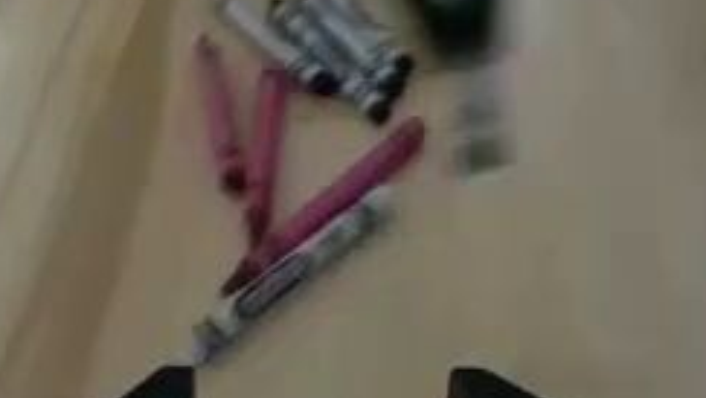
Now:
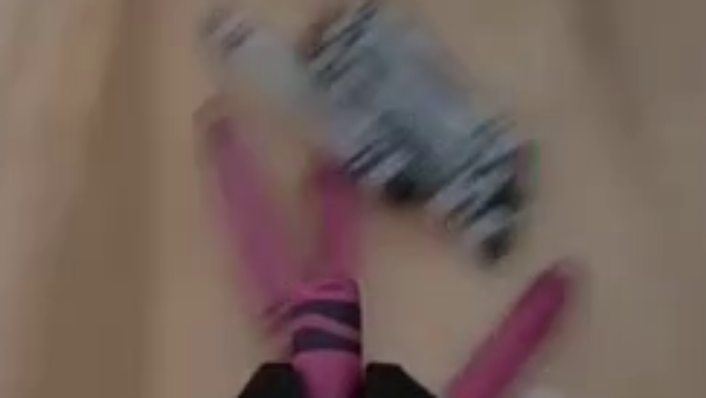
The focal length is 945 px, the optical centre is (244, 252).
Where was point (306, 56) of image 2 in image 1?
[271, 8]
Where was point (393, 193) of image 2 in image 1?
[318, 85]
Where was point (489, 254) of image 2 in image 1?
[378, 117]
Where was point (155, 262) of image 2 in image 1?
[155, 132]
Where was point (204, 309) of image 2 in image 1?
[184, 155]
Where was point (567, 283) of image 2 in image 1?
[425, 130]
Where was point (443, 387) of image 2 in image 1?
[329, 188]
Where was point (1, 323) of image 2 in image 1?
[55, 167]
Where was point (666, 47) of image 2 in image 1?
out of view
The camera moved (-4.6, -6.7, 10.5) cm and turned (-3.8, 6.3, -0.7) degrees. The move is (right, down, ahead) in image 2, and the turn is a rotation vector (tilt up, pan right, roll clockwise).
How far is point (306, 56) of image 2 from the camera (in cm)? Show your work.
Match in image 1: (271, 8)
Lens distortion: small
Without the rotation = (271, 8) rotated by (3.8, -6.3, 0.7) degrees = (170, -61)
Disparity in x = 170 − 306 = -136 px
Pixels from centre = 170 − 244 = -74 px
Depth = (focal length × move right − pixels from centre × move ahead) / disparity = (945 × (-4.6) − (-74) × 10.5) / (-136) = (-4347 − (-777)) / (-136) = -3570 / (-136) = 26.2 cm
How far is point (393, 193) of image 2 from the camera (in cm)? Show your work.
Match in image 1: (318, 85)
Lens distortion: small
Without the rotation = (318, 85) rotated by (3.8, -6.3, 0.7) degrees = (217, 20)
Disparity in x = 217 − 393 = -176 px
Pixels from centre = 217 − 244 = -27 px
Depth = (focal length × move right − pixels from centre × move ahead) / disparity = (945 × (-4.6) − (-27) × 10.5) / (-176) = (-4347 − (-283.5)) / (-176) = -4063.5 / (-176) = 23.1 cm
